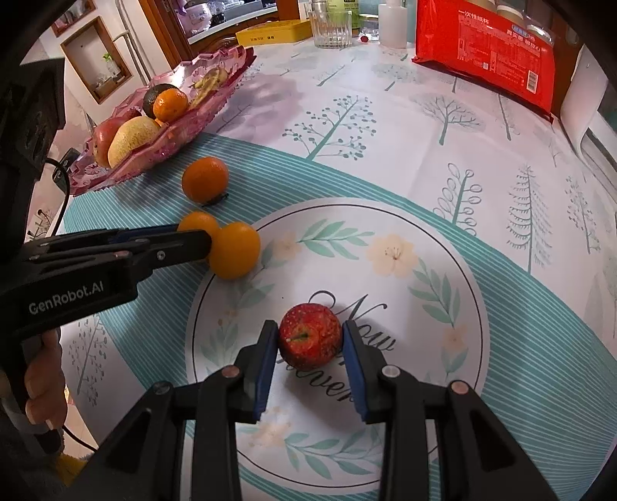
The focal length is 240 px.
<question>Which is it for the small red apple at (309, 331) to reach the dark avocado: farther from the camera, or closer to it?</question>
<answer>farther</answer>
<question>Which is it in the photo: is the yellow pear to the left or to the right of the small red apple?</question>
<answer>left</answer>
<question>Pick the small red apple as your reference: is the pink scalloped plate at (146, 153) to the left or to the right in the frame?</question>
<answer>left</answer>
<question>Determine if the small red apple sits right or left of the dark avocado in the picture.</question>
<answer>right</answer>
<question>Is the 0.71 in finger gap wide enough to fit the small red apple? Yes or no?</question>
<answer>no</answer>
<question>Using the small red apple as the origin, is the yellow pear up or down along the image's vertical axis?</question>
<answer>up</answer>
<question>The pink scalloped plate at (146, 153) is the target. Does the dark avocado need to go farther from the camera or closer to it to reach it? Answer with one word.</question>
<answer>closer</answer>
